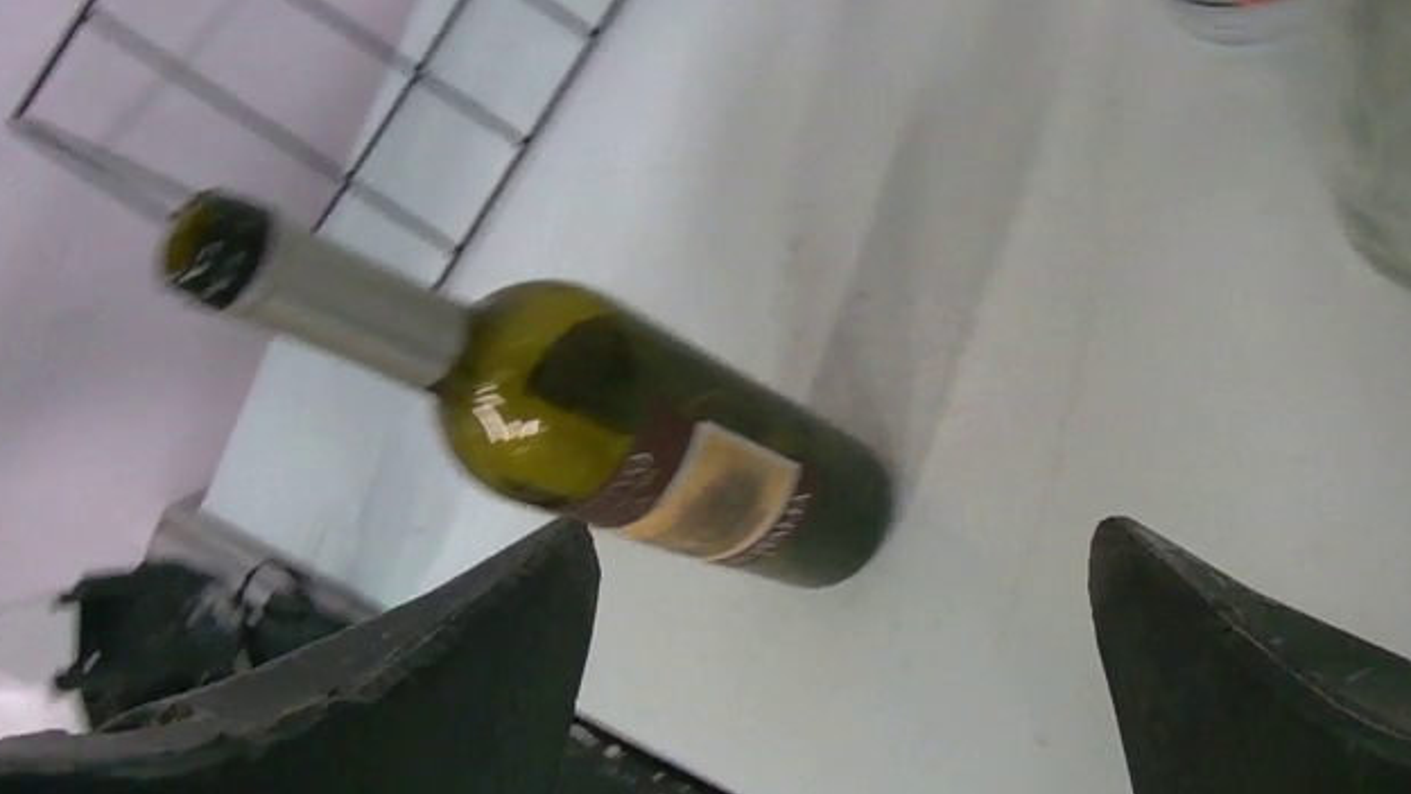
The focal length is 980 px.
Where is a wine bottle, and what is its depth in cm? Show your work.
Location: (604, 424)
Endpoints: (491, 490), (558, 281)
Size in the image = √((558 − 491)² + (490 − 281)²) = 219 px
Physical size ≈ 6.7 cm
Distance from the camera = focal length × physical size ÷ size in the image = 980 × 6.7 ÷ 219 = 30.0 cm
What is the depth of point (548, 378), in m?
0.29
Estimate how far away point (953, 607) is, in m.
0.41
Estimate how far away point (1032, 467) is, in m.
0.41
